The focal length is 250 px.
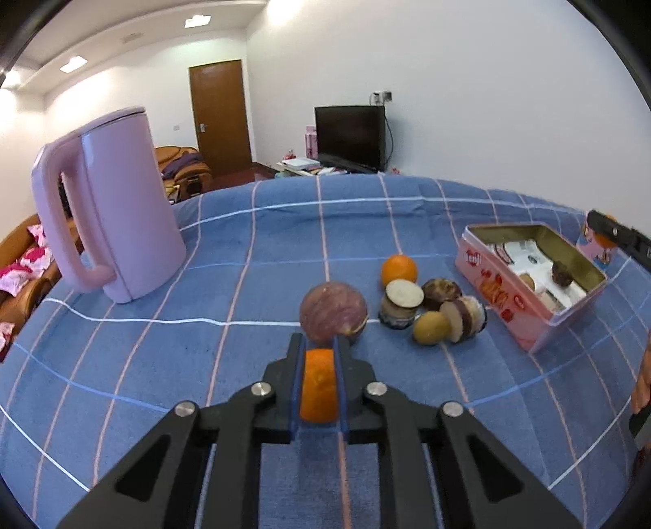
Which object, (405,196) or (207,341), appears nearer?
(207,341)

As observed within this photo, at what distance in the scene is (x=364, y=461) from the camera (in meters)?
0.12

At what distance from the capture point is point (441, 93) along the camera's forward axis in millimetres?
960

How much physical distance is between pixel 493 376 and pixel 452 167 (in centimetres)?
135.1

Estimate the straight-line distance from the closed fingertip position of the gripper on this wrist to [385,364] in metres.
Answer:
0.07

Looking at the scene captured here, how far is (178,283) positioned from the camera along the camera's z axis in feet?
0.85

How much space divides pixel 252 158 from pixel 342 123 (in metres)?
2.85

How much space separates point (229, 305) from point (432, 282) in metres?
0.19

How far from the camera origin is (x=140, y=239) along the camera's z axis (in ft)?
0.73

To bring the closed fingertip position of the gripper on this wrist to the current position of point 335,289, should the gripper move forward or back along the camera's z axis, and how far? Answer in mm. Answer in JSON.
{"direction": "forward", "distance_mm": 43}

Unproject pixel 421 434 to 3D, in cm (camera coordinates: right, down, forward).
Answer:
(3.1, 4.8, 6.1)

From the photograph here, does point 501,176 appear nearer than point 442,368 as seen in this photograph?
No

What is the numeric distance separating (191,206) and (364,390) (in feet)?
1.21

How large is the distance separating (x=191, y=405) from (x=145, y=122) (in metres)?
0.29

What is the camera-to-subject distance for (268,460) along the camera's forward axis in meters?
0.12

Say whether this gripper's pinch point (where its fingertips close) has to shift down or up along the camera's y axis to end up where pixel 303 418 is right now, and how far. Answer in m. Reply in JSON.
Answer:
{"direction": "down", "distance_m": 0.048}

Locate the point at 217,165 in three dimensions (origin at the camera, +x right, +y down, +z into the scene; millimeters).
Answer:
(-1672, -1869, 3592)

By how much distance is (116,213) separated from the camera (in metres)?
0.19

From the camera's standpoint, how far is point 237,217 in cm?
32.4

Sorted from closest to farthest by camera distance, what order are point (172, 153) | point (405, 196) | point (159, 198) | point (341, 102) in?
point (159, 198) → point (405, 196) → point (341, 102) → point (172, 153)

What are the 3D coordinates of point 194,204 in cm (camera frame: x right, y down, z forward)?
(-19.1, -11.3, 33.7)

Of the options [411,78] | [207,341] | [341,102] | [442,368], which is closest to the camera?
[442,368]

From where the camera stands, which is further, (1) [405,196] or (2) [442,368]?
(1) [405,196]

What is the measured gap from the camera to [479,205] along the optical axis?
0.31 m

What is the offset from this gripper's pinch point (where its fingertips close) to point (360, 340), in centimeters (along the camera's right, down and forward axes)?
(3.3, 1.4, 6.1)

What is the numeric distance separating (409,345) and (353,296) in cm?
6.4

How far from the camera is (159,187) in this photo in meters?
0.24
